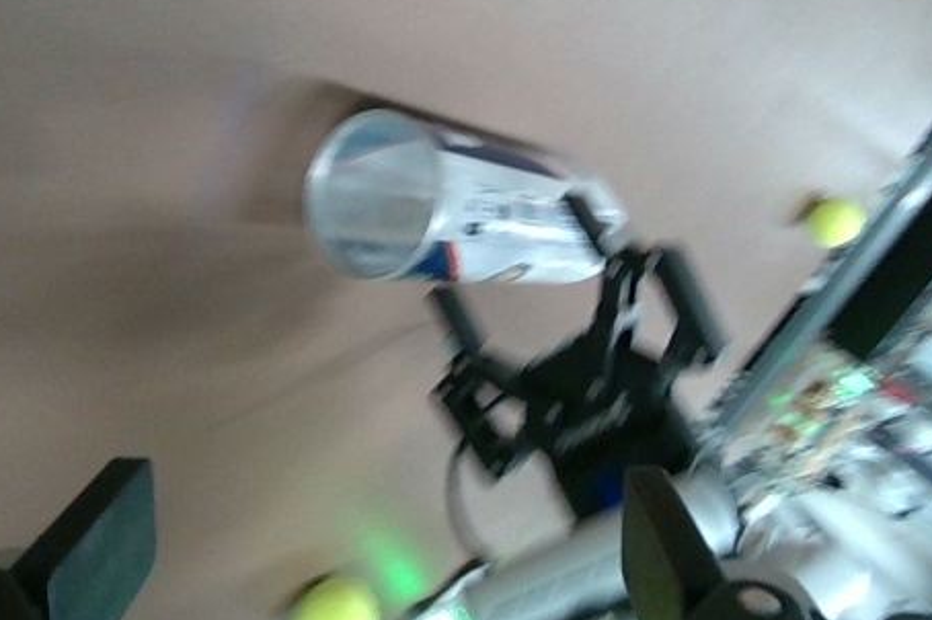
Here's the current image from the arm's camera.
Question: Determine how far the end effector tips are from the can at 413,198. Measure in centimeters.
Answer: 20.2 cm from the fingertips.

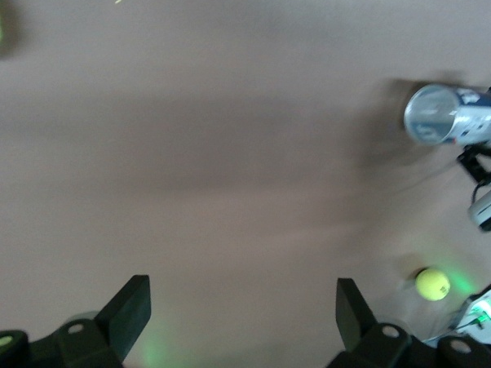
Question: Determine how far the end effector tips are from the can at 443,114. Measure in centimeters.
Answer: 36.4 cm from the fingertips.

